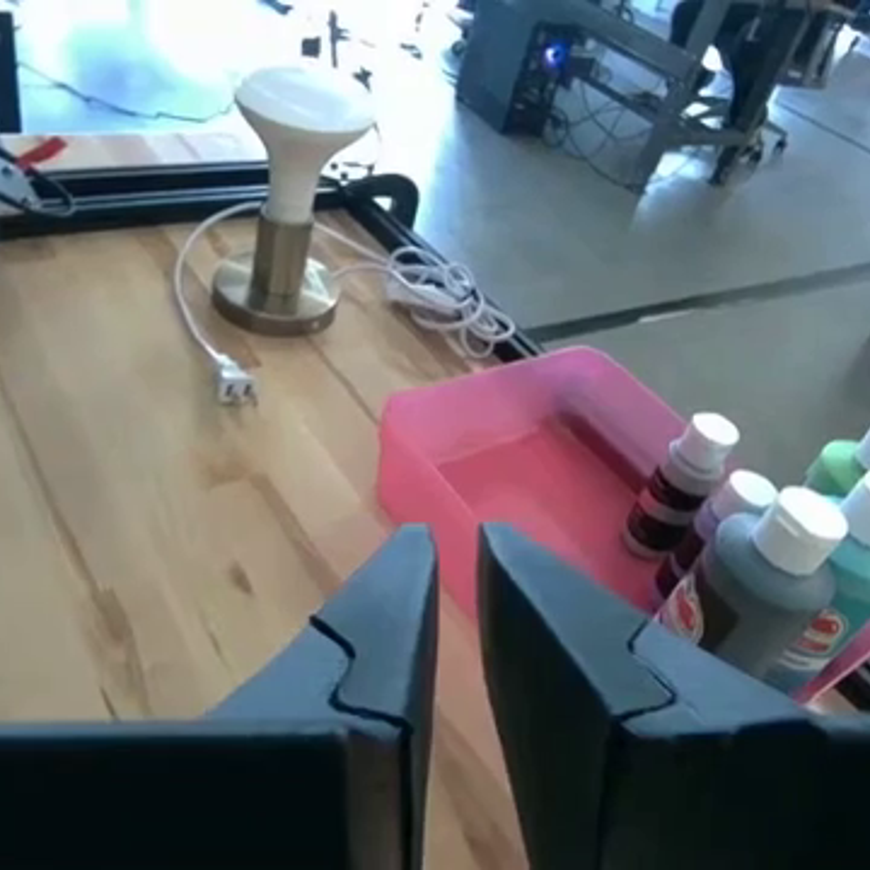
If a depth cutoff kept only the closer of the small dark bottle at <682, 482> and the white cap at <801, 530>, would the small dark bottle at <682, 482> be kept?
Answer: No
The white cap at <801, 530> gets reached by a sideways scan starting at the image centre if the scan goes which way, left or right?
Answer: Right
